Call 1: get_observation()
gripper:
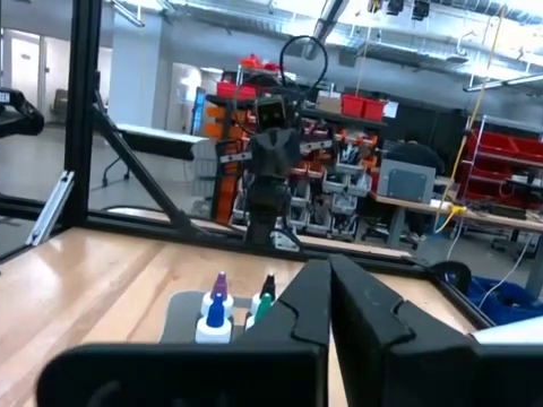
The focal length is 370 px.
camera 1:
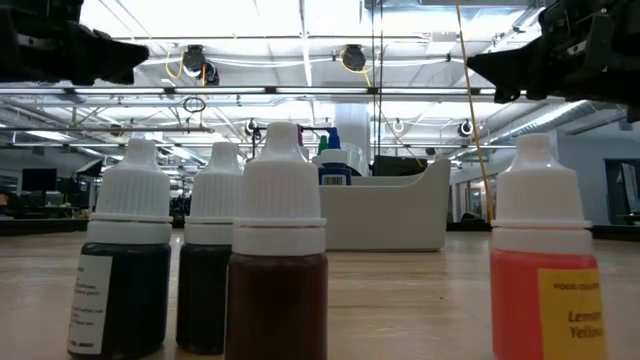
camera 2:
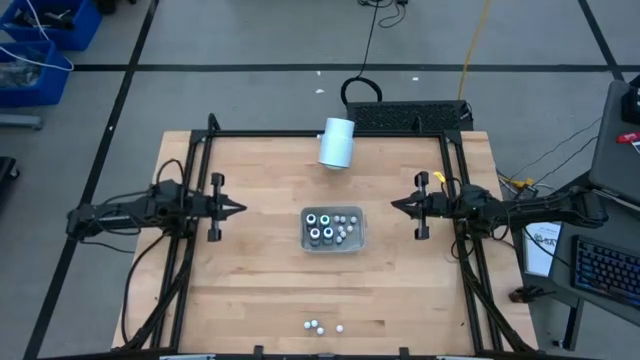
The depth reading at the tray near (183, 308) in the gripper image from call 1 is 0.4 m.
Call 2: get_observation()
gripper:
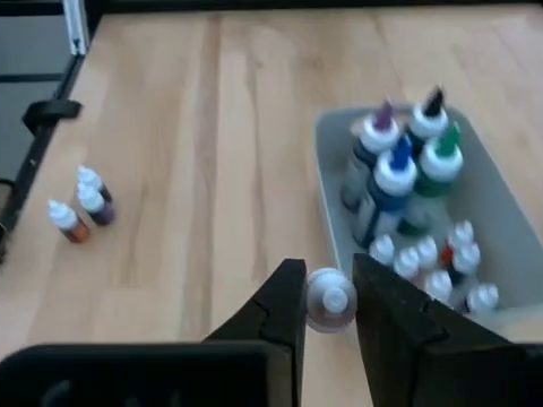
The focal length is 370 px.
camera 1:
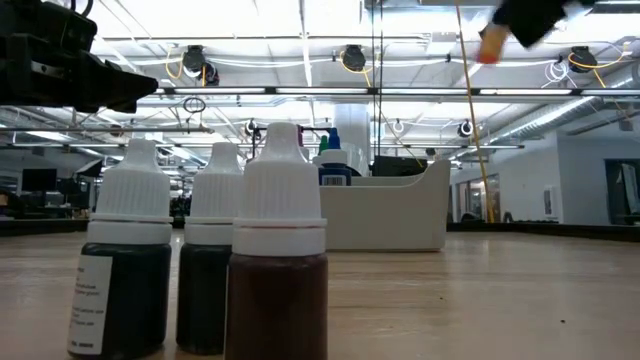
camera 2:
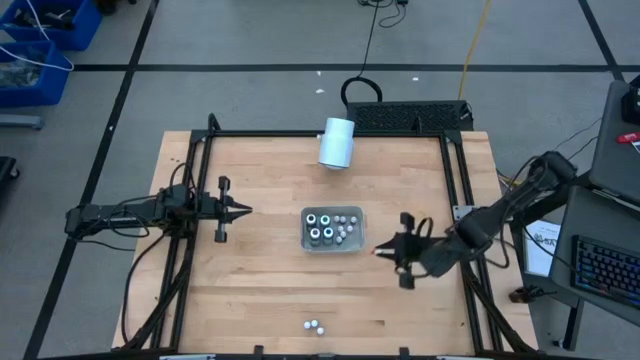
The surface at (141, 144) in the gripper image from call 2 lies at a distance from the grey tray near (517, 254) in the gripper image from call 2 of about 0.4 m.
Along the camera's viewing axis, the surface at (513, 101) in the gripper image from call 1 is 4.5 m out.
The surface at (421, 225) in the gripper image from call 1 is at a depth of 3.4 m.
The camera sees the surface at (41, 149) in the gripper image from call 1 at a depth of 3.8 m.
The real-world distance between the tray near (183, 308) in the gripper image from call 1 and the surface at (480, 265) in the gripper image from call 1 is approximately 3.5 m.
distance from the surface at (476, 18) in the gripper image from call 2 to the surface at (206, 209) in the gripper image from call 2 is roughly 0.5 m
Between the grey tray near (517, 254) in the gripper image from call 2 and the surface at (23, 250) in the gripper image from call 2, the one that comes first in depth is the grey tray near (517, 254) in the gripper image from call 2.
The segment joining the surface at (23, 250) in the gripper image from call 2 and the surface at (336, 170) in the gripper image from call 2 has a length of 0.3 m.
